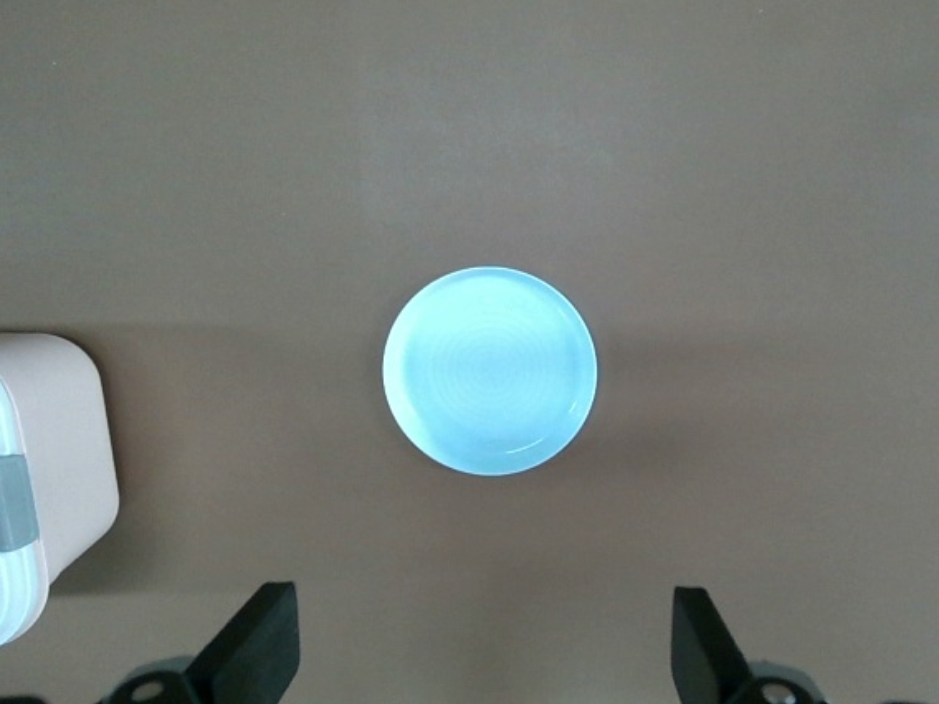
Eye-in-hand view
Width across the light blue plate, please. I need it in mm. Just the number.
185
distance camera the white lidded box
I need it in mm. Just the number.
470
